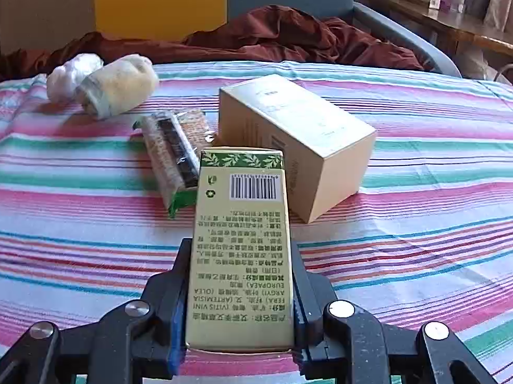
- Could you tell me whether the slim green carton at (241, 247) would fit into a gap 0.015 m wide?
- Nope.
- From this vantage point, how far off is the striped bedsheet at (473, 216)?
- Around 18 cm.
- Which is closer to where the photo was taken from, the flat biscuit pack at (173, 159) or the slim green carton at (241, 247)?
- The slim green carton.
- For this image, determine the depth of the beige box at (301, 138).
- Around 17 cm.
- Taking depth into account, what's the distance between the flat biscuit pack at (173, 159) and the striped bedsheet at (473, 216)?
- Around 22 cm.
